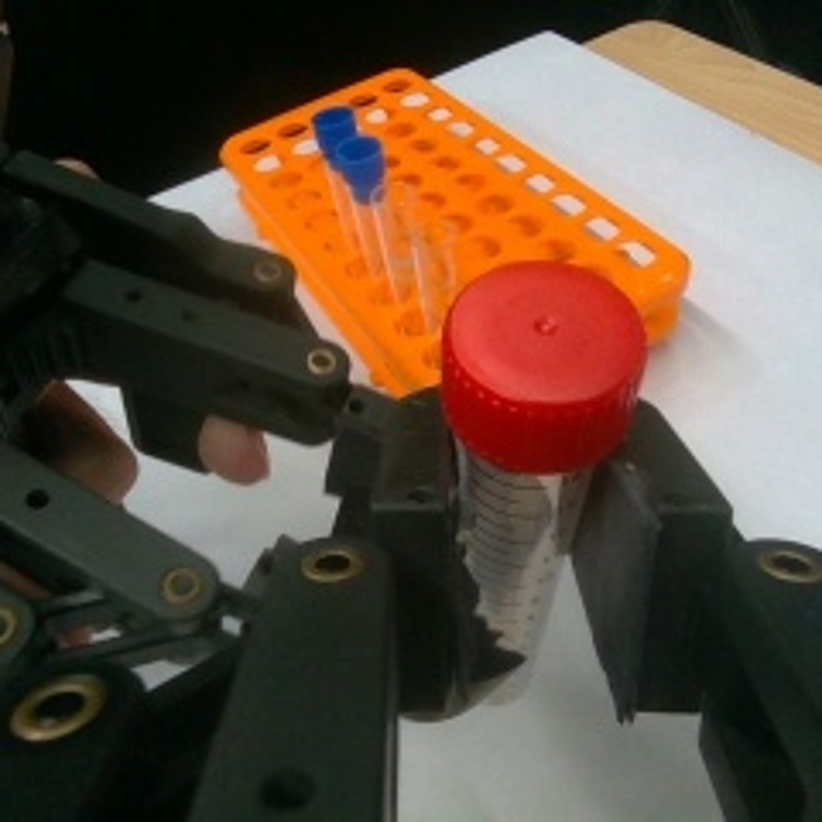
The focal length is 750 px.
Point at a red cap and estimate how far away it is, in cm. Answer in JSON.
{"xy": [542, 340], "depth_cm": 7.8}
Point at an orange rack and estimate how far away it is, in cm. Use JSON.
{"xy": [522, 210], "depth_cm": 32.9}
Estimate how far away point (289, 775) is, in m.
0.049
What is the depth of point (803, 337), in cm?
32.0
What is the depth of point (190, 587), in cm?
10.0
